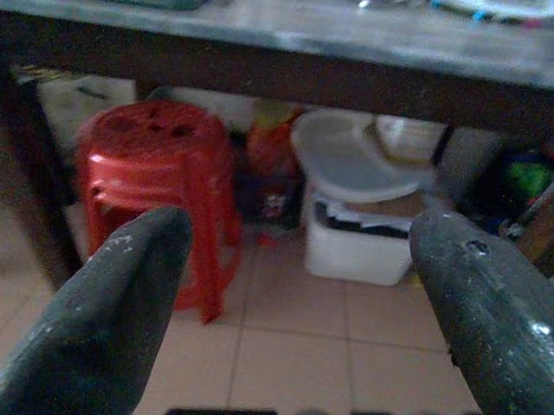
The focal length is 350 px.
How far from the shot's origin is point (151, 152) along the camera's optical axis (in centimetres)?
61.1

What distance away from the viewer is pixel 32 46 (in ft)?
1.390

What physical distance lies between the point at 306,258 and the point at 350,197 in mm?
233

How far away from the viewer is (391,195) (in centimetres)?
88.6

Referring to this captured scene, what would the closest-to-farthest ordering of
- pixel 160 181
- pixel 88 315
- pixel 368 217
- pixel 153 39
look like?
1. pixel 88 315
2. pixel 153 39
3. pixel 160 181
4. pixel 368 217

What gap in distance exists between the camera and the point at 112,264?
6.6 cm

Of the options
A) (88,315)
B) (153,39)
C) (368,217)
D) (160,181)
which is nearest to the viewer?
(88,315)

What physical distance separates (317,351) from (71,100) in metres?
0.916

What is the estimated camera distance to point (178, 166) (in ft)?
1.982

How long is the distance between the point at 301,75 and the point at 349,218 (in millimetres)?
482

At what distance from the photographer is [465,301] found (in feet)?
0.235

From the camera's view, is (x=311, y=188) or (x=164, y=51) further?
(x=311, y=188)

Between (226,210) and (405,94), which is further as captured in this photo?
(226,210)

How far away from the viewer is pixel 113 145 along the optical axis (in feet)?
2.011

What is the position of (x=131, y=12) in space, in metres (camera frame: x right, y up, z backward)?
(-0.168, 0.221, -0.398)

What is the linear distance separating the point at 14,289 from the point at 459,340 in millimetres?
1092

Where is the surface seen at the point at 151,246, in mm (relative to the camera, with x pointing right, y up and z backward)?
(-27, -8, -73)

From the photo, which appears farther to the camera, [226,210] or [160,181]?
[226,210]

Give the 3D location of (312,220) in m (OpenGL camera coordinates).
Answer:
(0.085, -0.036, -0.885)

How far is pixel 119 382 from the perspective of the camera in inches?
2.48

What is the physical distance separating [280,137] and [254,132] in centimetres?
7.4

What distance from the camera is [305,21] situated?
0.465 metres

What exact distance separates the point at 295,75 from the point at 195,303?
0.585m
